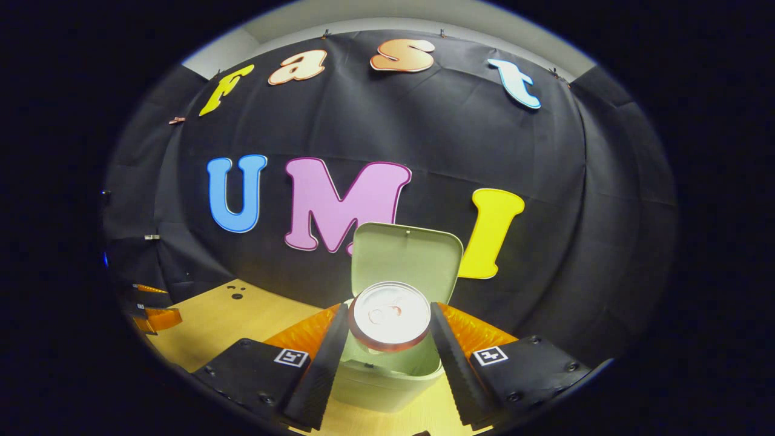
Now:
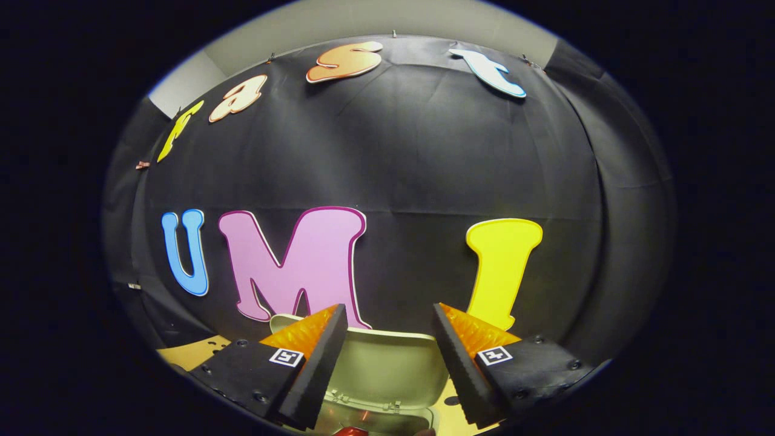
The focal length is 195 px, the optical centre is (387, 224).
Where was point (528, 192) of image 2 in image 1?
[520, 176]
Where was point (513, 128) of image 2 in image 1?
[521, 130]
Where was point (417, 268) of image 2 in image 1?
[438, 211]
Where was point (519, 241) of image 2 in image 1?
[507, 207]
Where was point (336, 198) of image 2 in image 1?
[390, 158]
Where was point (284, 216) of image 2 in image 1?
[348, 165]
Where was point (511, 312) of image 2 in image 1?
[496, 261]
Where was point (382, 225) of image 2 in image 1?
[420, 180]
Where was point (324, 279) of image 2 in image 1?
[373, 212]
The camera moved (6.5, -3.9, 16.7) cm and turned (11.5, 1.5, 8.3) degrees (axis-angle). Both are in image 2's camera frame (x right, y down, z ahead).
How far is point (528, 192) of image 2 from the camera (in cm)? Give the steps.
Match in image 1: (520, 176)
Lens distortion: too large to triangulate
Depth by eye ≈ 28.5 cm
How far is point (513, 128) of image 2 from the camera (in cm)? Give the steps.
Match in image 1: (521, 130)
Lens distortion: too large to triangulate
Depth by eye ≈ 28.9 cm
